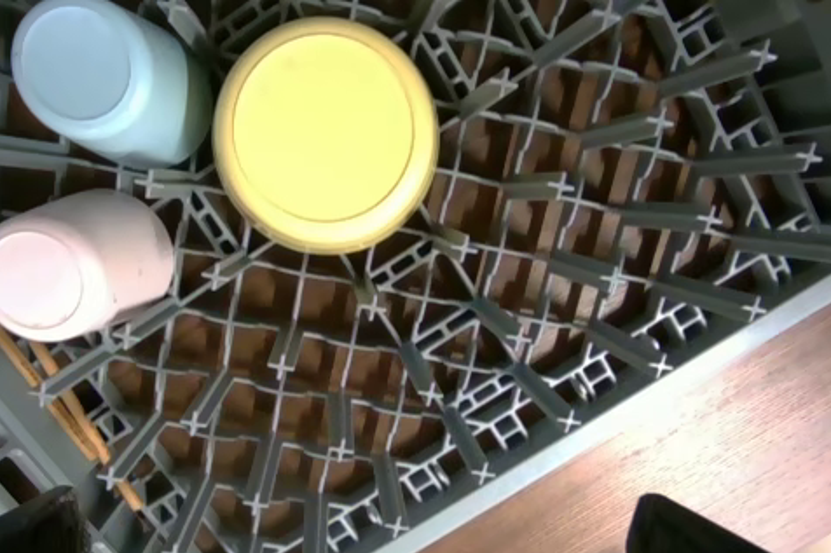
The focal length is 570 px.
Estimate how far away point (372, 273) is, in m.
0.35
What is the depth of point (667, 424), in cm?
39.3
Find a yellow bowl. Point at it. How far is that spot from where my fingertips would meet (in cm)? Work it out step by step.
Where the fingertips would meet: at (353, 520), depth ≈ 9.5 cm
Yellow bowl: at (327, 116), depth ≈ 25.3 cm
Ahead = object depth - fingertip depth = 25.3 - 9.5 = 15.8 cm
Right of the fingertips ≈ -1.2 cm
Down from the fingertips ≈ -12.3 cm
Straight-line distance = √(ahead² + right² + down²) = √(15.8² + (-1.2)² + (-12.3)²) = 20.1 cm
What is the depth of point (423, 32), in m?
0.32
